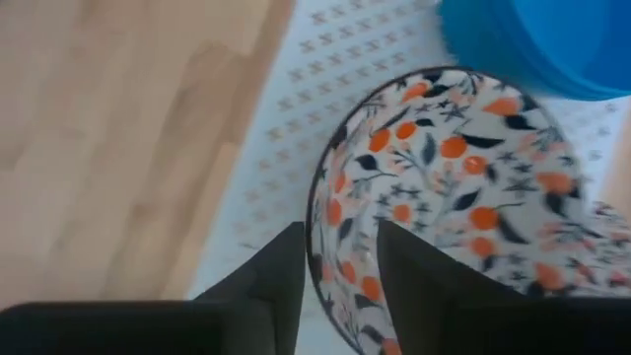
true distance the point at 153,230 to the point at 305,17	22 centimeters
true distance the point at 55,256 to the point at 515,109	34 centimeters
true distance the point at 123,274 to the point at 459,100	29 centimeters
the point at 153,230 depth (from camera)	28 centimeters
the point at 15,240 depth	26 centimeters
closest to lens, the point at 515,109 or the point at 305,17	The point at 515,109
